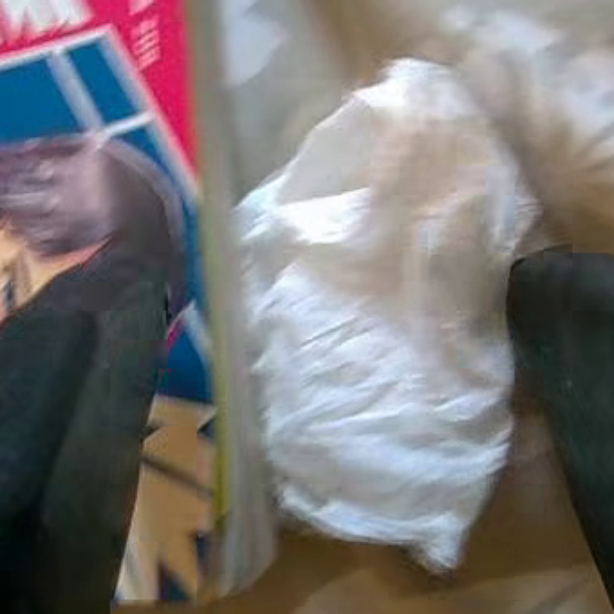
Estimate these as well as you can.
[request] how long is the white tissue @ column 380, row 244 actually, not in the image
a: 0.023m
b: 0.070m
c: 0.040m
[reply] b
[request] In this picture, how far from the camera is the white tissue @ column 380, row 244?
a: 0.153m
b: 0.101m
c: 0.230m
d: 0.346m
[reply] b
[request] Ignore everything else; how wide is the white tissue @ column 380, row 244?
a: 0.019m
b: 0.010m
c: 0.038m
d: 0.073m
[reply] c
